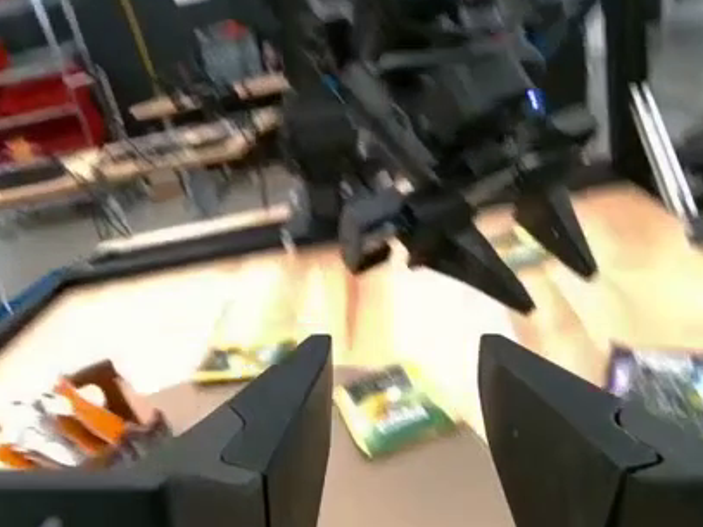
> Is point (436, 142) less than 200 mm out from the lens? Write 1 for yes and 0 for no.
0
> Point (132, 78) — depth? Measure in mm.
That's 4351 mm.
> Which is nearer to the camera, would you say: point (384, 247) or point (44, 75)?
Point (384, 247).
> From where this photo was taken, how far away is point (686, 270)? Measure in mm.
457 mm, roughly.
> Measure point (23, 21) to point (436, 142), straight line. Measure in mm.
It's about 4804 mm.
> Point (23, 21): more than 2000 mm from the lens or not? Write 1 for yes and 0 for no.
1
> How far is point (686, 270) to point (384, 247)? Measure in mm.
approx 286 mm
